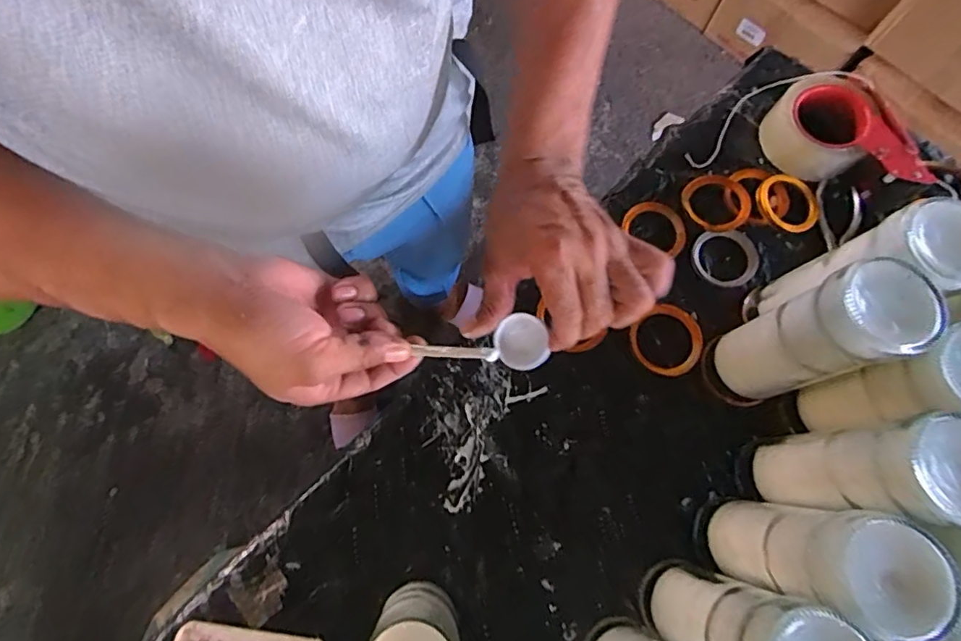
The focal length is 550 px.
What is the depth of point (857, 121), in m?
0.585
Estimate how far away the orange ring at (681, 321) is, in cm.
56.0
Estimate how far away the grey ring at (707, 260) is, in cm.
59.1
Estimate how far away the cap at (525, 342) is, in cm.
39.8
